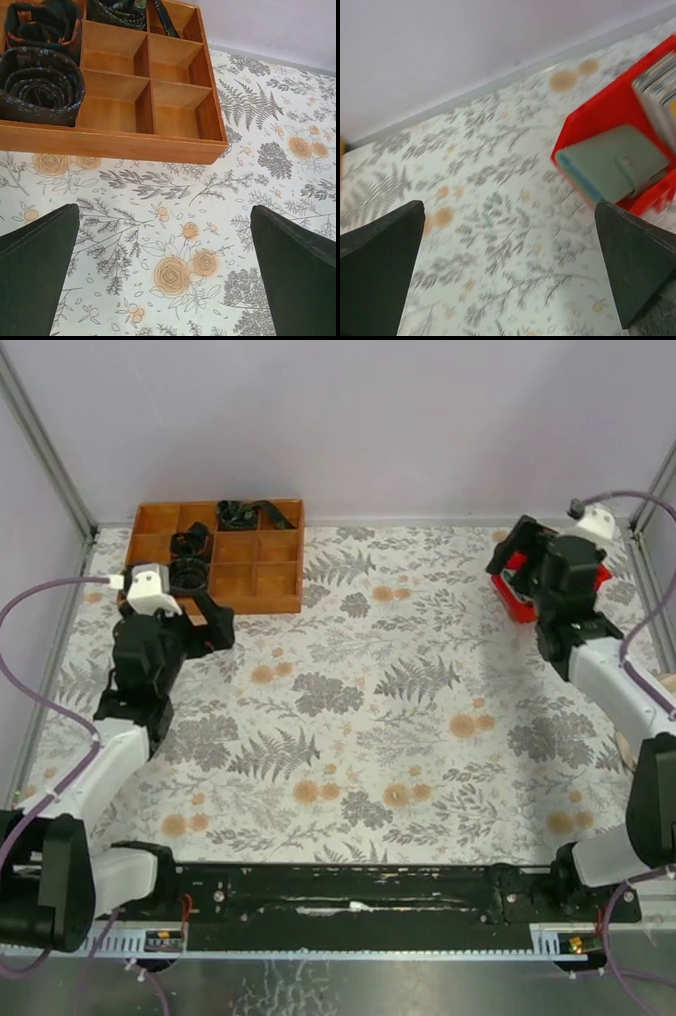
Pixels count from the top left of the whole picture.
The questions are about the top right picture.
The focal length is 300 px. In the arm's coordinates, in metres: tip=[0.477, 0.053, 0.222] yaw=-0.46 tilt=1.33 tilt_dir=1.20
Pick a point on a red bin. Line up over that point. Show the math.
Red bin: pixel (659, 199)
Where the gripper would land: (579, 266)
Gap right in the image ≈ 0.086 m
Gap up in the image ≈ 0.045 m
Image right, in the arm's axes = (cos(yaw), sin(yaw)) = (cos(-0.46), sin(-0.46)) = (0.896, -0.444)
Image up, in the arm's axes = (-sin(yaw), cos(yaw)) = (0.444, 0.896)
Move = gap right · image right + gap up · image up = 0.086 · (0.896, -0.444) + 0.045 · (0.444, 0.896) = (0.097, 0.002) m
Target = tip + move = (0.477, 0.053) + (0.097, 0.002) = (0.574, 0.055) m
Length of the move = √(0.097² + 0.002²) = 0.097 m
Lined up before moving (within 0.02 m)? 0.097 ≥ 0.02, so no
